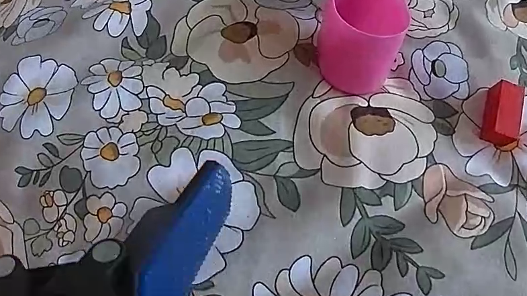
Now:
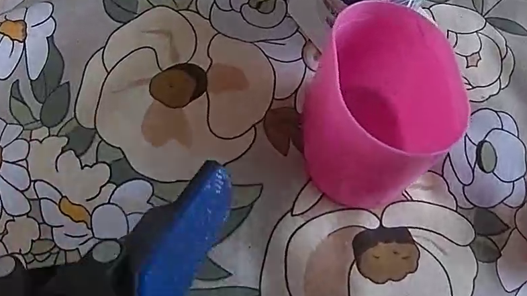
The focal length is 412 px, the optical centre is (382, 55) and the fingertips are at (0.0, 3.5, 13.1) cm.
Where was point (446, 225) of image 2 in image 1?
[413, 109]
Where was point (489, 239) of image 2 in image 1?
[445, 120]
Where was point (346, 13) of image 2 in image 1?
out of view
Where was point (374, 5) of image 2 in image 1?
out of view
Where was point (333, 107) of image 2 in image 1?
[333, 21]
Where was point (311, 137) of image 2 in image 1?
[323, 55]
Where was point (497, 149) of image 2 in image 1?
[447, 64]
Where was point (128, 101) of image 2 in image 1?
[207, 40]
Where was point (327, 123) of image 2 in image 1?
[331, 36]
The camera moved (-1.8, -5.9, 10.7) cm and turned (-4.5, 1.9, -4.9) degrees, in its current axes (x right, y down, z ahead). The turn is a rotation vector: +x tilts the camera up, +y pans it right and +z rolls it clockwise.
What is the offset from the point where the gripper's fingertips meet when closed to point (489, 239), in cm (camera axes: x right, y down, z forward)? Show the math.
Same point in image 1: (445, 120)
Lens distortion: too large to triangulate
Depth ≈ 16.8 cm
Right of the camera ≈ 4.8 cm
Down from the camera ≈ 8.3 cm
Offset = (right, down, depth) - fingertips = (4.8, 8.3, 16.8) - (0.0, 3.5, 13.1) = (4.8, 4.8, 3.7) cm
Between the fingers? no
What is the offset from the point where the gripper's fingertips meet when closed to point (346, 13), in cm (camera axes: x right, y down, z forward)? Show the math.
Same point in image 1: out of view, so can't triangulate
Depth ≈ 15.1 cm
Right of the camera = (x - centre x) × depth / focal length = (346 - 382) × 15.1 / 412 = -1.3 cm
Down from the camera = (y - centre y) × depth / focal length = (13 - 55) × 15.1 / 412 = -1.5 cm
Offset = (right, down, depth) - fingertips = (-1.3, -1.5, 15.1) - (0.0, 3.5, 13.1) = (-1.3, -5.0, 2.0) cm
Between the fingers? no
